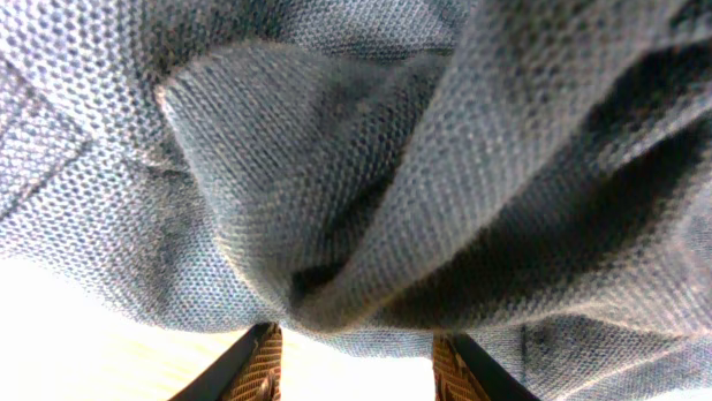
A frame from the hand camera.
The range from the camera to the surface at (361,384) is 151mm.
The straight-line distance between the surface at (60,357) and the surface at (126,378) is 22mm.
The surface at (464,343) has a depth from the camera of 75mm.
In terms of distance to the camera, between the surface at (251,352) and the surface at (60,357) the larger belongs to the surface at (60,357).
The depth of the surface at (126,378) is 132mm.
From where the picture was taken, the surface at (55,332) is about 118mm away.
